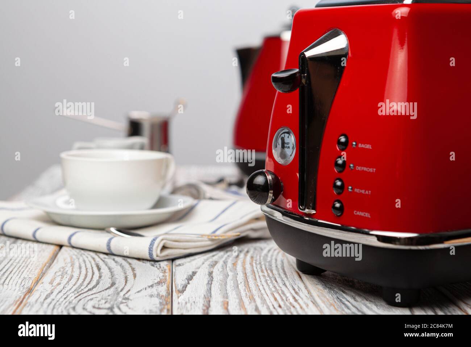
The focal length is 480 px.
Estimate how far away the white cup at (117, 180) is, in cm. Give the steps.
Endpoints: (61, 172), (173, 172)
True size: about 14.8 cm
Size in pixels = 173 - 61 = 112 px
Depth = focal length * true size / size in pixels = 480 * 14.8 / 112 = 63.4 cm
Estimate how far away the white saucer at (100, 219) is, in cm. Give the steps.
Endpoints: (29, 203), (190, 207)
True size: about 21.1 cm
Size in pixels = sqrt((190 - 29)^2 + (207 - 203)^2) = 161 px
Depth = focal length * true size / size in pixels = 480 * 21.1 / 161 = 62.9 cm
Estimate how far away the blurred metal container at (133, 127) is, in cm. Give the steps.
Endpoints: (63, 115), (182, 99)
True size: about 28.2 cm
Size in pixels = sqrt((182 - 63)^2 + (115 - 99)^2) = 120 px
Depth = focal length * true size / size in pixels = 480 * 28.2 / 120 = 112.8 cm
